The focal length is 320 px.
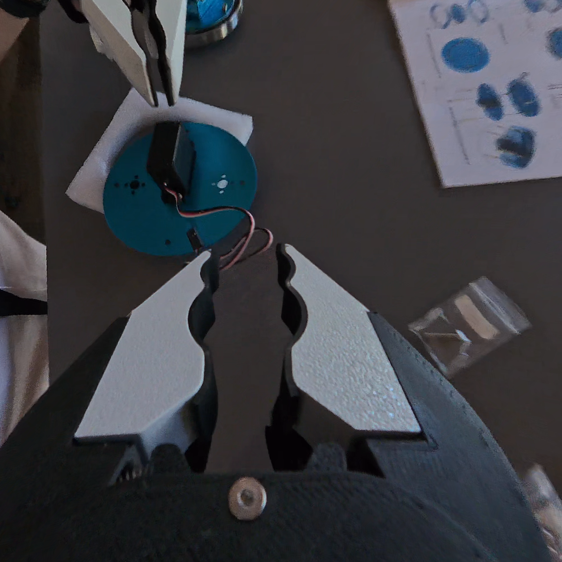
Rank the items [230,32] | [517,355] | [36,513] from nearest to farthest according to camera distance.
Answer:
[36,513] → [517,355] → [230,32]

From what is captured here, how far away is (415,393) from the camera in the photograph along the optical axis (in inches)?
2.94

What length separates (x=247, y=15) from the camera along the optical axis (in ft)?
1.022

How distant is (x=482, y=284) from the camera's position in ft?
0.745

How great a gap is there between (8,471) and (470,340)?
0.234 meters

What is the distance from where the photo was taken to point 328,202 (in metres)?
0.247

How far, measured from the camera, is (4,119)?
1764 millimetres

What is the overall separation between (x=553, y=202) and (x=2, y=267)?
0.439 metres

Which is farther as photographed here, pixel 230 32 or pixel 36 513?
pixel 230 32

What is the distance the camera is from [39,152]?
1.674 m

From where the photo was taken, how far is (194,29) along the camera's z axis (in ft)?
0.925

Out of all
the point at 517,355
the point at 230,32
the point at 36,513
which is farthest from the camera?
the point at 230,32

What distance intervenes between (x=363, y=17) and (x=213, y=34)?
14.4 cm

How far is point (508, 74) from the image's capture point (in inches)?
11.17

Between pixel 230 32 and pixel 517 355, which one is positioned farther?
pixel 230 32

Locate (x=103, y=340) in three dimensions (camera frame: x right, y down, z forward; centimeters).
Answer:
(-4.9, 1.6, 8.2)

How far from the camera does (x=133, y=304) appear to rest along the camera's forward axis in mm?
220

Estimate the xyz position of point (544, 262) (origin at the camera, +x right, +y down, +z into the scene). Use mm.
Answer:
(176, -13, 233)

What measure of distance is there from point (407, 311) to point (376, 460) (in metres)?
0.173

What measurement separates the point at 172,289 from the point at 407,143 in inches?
9.45

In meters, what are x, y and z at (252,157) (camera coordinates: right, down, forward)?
(-0.024, -0.096, 0.242)

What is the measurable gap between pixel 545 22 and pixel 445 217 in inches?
8.64
